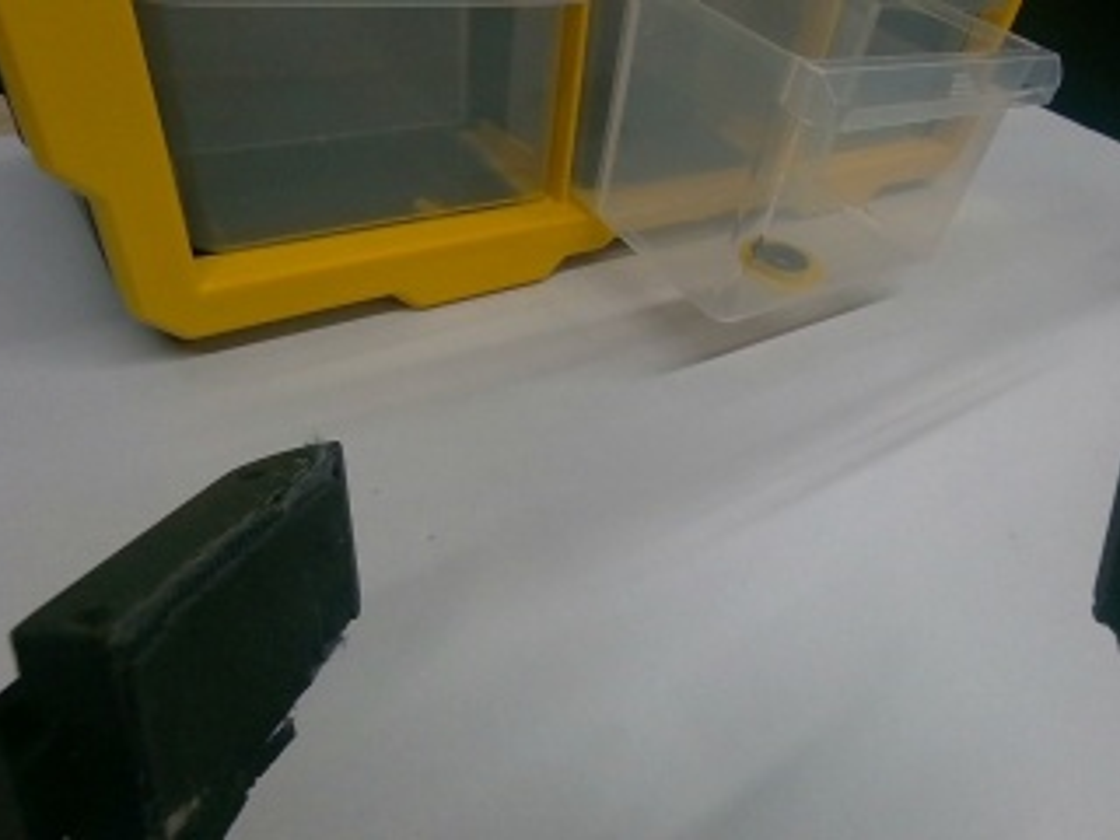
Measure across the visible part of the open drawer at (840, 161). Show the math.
True size ≈ 13.9 cm
Opposite edges: (586, 161), (978, 161)
Size in pixels = 978 − 586 = 392 px
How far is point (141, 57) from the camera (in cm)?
16.7
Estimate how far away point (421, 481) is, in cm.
20.0
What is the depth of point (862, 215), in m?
0.248
